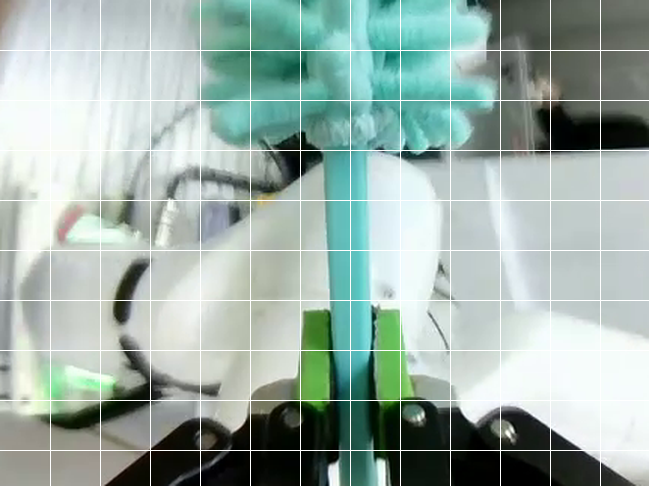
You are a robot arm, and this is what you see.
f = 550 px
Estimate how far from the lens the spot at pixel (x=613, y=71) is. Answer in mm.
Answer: 2360 mm
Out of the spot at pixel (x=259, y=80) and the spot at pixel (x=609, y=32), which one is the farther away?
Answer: the spot at pixel (x=609, y=32)
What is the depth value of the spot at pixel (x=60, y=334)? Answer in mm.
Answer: 471 mm
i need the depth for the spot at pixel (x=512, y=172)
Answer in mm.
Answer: 633 mm
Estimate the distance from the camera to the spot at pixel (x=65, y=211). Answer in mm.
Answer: 533 mm
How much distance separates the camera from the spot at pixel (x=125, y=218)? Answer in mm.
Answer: 556 mm
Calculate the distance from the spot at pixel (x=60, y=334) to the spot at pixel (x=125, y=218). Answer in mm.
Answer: 145 mm
